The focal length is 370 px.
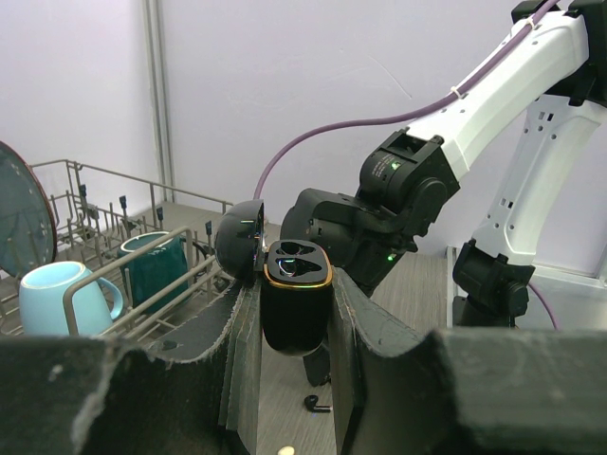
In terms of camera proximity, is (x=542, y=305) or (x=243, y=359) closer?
(x=243, y=359)

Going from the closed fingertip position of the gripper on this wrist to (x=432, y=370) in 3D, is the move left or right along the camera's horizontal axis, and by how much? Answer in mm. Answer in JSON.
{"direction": "right", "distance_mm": 17}

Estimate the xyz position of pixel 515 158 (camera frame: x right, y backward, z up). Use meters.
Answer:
(0.251, -0.438, 0.084)

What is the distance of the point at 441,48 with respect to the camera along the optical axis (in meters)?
0.675

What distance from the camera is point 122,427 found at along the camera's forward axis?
0.038m

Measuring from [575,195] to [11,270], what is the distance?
964mm

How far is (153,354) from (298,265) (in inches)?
3.69

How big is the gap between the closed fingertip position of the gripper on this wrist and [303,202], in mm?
187

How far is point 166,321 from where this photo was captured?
0.528 meters

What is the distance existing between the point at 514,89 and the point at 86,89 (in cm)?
75.9

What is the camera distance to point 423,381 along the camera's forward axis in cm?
4.1

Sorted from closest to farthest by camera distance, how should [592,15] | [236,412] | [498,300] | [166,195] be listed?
[236,412] → [592,15] → [498,300] → [166,195]

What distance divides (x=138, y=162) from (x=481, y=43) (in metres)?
0.780

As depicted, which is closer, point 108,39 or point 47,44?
point 47,44

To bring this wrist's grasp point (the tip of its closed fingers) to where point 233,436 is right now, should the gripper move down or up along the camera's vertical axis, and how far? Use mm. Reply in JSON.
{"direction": "down", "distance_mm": 26}

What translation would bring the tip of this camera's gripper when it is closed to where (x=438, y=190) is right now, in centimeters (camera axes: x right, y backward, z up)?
(12.2, -18.0, 5.3)

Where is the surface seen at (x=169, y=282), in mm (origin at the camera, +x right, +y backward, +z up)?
(-179, -491, -69)

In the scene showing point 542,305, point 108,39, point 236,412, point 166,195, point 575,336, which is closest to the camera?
point 575,336

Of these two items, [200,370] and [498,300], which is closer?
[200,370]

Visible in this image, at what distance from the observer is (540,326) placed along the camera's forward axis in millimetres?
575

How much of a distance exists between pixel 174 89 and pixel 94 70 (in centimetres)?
19.4

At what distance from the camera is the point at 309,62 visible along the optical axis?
76.7 centimetres

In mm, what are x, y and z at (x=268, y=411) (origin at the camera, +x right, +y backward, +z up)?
(-39, -410, -202)

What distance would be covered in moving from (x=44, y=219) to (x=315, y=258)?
1.624 feet

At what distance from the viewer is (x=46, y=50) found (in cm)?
65.1

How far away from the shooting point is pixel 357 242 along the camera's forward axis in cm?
34.1

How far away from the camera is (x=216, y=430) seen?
0.224 feet
